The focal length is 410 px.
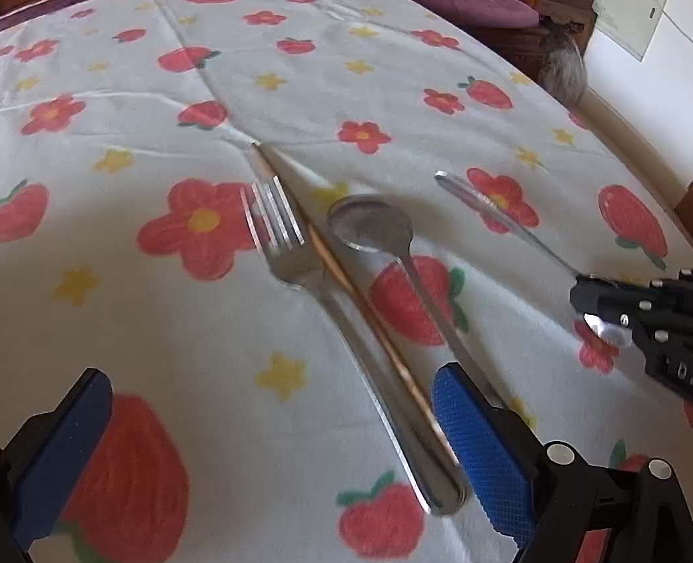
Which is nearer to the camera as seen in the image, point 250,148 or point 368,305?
point 368,305

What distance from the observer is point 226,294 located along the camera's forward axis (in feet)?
0.604

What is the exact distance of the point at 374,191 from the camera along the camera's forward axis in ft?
0.773

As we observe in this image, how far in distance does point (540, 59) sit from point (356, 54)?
1029mm

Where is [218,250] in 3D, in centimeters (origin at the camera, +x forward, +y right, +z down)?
(19.7, -6.3, -1.5)

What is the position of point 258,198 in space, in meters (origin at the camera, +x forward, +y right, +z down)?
(0.219, -0.048, -0.046)

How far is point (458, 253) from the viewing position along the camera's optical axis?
220mm

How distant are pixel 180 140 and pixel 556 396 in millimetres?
266

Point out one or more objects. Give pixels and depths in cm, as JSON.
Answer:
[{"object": "copper-coloured chopstick", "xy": [341, 275], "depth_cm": 19.8}, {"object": "metal spoon", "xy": [380, 236], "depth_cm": 21.2}]

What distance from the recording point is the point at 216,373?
0.537 feet

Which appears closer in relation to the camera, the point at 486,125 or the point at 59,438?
the point at 59,438

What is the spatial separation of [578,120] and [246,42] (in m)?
0.333

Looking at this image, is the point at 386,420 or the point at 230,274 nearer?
the point at 386,420

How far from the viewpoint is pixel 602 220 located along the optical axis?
263 mm

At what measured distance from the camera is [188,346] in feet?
0.549

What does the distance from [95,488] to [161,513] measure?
0.096 feet

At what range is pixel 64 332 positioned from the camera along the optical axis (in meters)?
0.157

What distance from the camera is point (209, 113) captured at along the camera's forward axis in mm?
255
